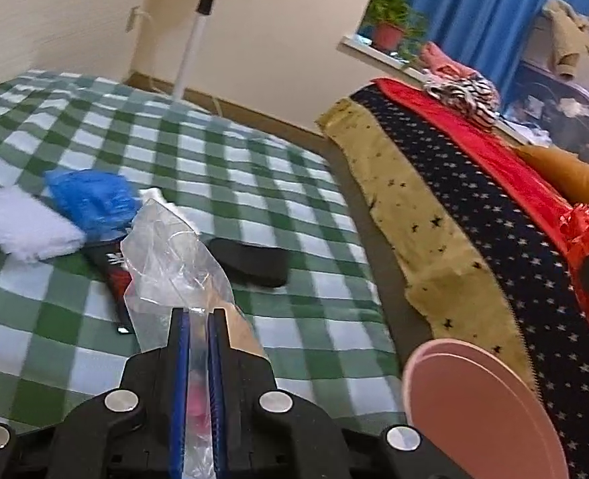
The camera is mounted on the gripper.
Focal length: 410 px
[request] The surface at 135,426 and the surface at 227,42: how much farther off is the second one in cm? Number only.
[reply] 135.2
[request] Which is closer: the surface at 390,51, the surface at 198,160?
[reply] surface at 198,160
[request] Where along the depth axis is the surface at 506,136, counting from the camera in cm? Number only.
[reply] 192.3
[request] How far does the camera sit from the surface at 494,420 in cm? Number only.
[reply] 41.8
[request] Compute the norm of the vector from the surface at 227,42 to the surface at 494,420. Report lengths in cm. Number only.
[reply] 146.0
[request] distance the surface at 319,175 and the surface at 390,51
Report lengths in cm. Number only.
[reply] 152.6
